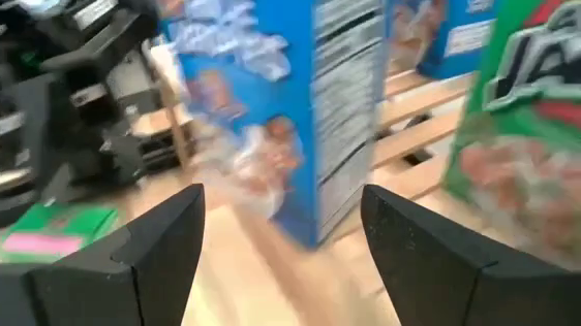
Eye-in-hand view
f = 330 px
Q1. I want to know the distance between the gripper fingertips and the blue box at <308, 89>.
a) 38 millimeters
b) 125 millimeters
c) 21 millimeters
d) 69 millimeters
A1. a)

